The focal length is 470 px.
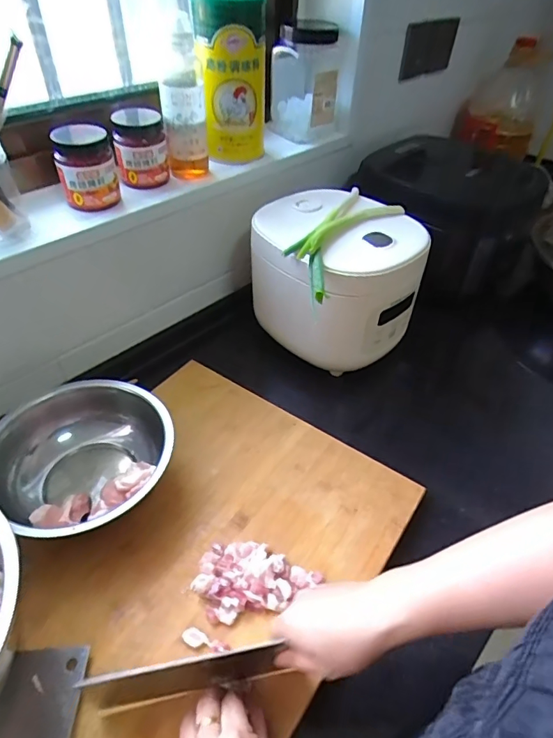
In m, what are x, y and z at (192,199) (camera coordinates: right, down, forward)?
(-0.118, -0.238, 0.661)

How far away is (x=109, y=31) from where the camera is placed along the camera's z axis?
0.751m

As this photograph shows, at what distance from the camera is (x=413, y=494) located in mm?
554

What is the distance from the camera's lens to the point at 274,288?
2.177 feet

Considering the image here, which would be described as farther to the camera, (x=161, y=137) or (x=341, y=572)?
(x=161, y=137)

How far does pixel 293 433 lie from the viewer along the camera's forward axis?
24.20 inches

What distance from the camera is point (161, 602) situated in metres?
0.463

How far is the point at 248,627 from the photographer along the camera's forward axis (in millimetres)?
446

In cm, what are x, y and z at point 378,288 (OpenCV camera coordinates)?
(12.8, -10.1, 58.5)

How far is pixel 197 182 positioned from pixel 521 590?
0.616 meters

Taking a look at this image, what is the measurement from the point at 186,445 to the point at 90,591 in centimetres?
19.6

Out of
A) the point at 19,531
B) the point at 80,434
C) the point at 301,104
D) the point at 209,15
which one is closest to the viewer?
the point at 19,531

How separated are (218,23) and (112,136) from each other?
0.211m

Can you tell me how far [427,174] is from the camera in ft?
2.793

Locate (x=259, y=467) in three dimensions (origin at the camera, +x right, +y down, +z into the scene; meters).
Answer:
(-0.021, 0.123, 0.579)

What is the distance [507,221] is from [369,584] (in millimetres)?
648

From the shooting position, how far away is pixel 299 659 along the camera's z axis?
35.8cm

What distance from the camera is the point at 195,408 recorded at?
2.137 feet

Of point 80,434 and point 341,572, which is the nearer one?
point 341,572

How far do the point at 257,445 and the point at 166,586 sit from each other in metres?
0.201

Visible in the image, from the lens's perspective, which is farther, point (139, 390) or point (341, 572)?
point (139, 390)

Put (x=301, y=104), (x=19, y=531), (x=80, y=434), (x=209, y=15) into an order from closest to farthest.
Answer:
(x=19, y=531)
(x=80, y=434)
(x=209, y=15)
(x=301, y=104)

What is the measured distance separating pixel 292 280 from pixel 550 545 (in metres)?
0.426
